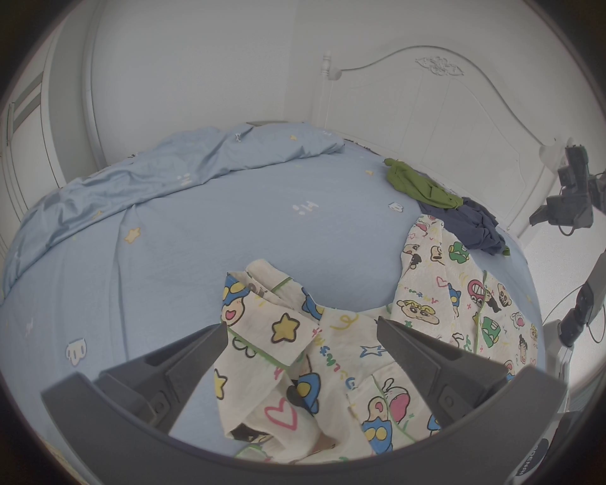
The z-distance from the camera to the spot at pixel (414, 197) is 41.1 cm.
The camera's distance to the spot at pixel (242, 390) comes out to 9.6 cm.
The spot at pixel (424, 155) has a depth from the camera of 63.2 cm.
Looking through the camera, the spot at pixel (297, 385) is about 10.1 cm away.
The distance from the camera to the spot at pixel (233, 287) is 14.2 cm.
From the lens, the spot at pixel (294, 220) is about 26.6 cm away.
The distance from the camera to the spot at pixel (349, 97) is 76.1 cm.
